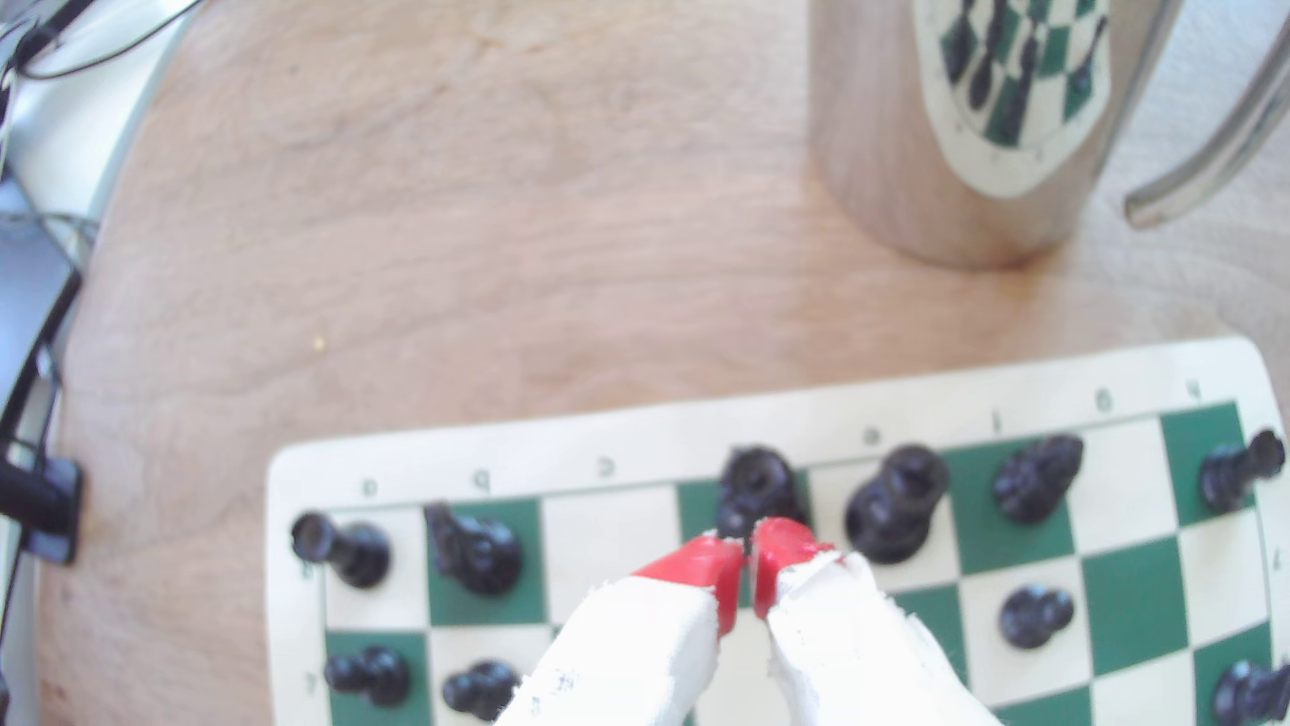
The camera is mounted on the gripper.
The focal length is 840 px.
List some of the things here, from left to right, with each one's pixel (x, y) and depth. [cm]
black chess piece: [358, 553], 22.0 cm
black chess piece: [381, 675], 21.2 cm
black chess piece: [484, 554], 21.4 cm
black chess piece: [756, 483], 18.0 cm
black chess piece: [887, 520], 19.4 cm
black chess piece: [957, 55], 16.7 cm
stainless steel pitcher: [963, 133], 19.0 cm
black chess piece: [980, 87], 17.2 cm
black chess piece: [1014, 109], 17.5 cm
black chess piece: [1028, 486], 20.1 cm
black chess piece: [1031, 615], 19.2 cm
green white chessboard: [1070, 86], 16.4 cm
green white chessboard: [1129, 603], 20.1 cm
black chess piece: [1228, 473], 19.6 cm

